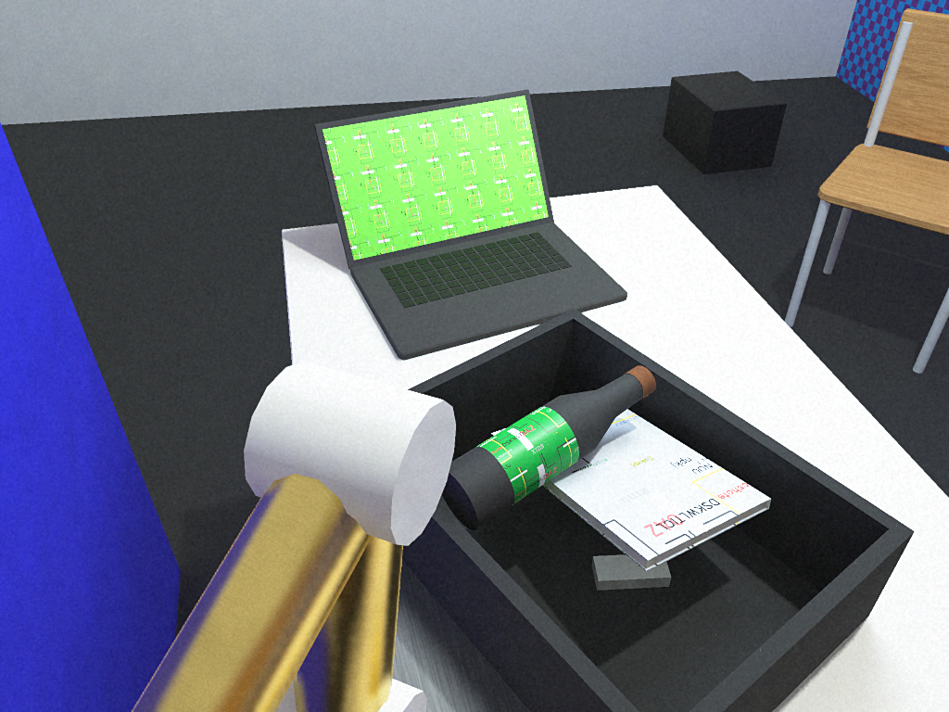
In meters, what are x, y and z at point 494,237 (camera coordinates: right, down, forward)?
(0.031, -0.186, 1.218)

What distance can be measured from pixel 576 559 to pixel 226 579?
47.7 cm

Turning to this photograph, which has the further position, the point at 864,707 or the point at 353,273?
the point at 353,273

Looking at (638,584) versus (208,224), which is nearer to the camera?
(638,584)

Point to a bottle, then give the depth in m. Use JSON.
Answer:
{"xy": [537, 448], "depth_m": 0.672}

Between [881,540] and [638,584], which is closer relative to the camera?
[881,540]

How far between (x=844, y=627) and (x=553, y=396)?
388mm

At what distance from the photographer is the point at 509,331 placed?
1.040 m

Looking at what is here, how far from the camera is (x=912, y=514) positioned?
794mm

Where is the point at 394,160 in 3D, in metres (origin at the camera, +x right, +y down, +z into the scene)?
(-0.120, -0.292, 1.159)

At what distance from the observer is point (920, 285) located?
2.600 metres

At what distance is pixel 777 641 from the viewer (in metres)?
0.552

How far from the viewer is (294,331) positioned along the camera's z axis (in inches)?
41.29

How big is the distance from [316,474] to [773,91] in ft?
14.050

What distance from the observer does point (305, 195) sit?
315.3 cm

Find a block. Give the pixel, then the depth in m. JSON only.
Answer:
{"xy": [627, 574], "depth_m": 0.718}

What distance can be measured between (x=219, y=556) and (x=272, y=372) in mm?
655

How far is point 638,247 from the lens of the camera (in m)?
1.215

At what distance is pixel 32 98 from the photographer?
3.708m
